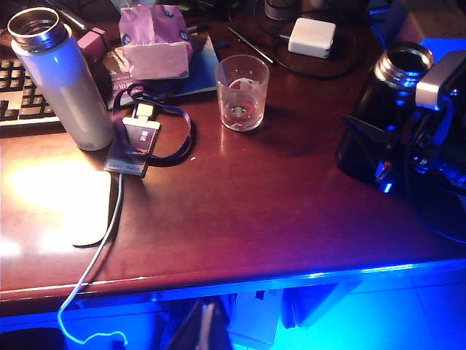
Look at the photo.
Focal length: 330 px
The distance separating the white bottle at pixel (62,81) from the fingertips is 40 cm.
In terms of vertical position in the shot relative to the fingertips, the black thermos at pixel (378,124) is further up.
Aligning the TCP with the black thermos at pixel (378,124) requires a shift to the right.
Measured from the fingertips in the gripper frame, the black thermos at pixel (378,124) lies 17 cm to the right, 6 cm down and 31 cm forward.
